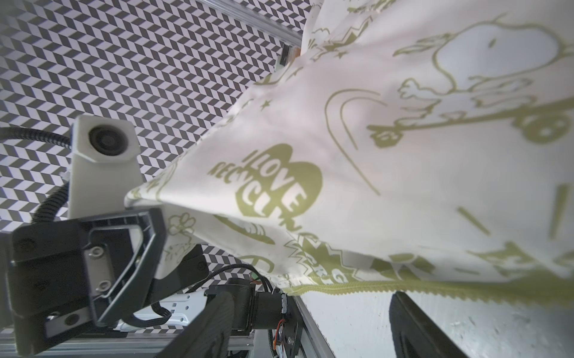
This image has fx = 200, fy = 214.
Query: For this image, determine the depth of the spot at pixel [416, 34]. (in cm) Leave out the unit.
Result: 8.8
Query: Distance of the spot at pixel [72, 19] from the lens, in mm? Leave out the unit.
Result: 547
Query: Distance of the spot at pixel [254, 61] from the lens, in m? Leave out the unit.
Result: 0.700
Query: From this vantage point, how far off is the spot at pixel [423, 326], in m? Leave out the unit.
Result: 0.069
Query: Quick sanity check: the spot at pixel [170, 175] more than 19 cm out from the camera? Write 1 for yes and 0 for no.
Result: 0
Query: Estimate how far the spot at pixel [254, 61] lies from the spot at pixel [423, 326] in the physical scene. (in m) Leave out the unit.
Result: 0.801
